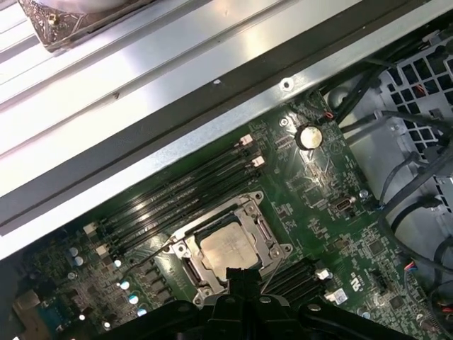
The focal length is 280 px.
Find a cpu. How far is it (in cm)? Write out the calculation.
Pixel: (226, 249)
Opposite edges: (204, 264), (248, 241)
Apparent span = sqrt((248 - 204)^2 + (264 - 241)^2) = 50 px
Actual span ≈ 4.5 cm
Depth = focal length * actual span / apparent span = 280 * 4.5 / 50 = 25.2 cm
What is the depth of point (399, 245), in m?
0.26
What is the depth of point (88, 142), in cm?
26.6
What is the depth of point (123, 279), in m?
0.25
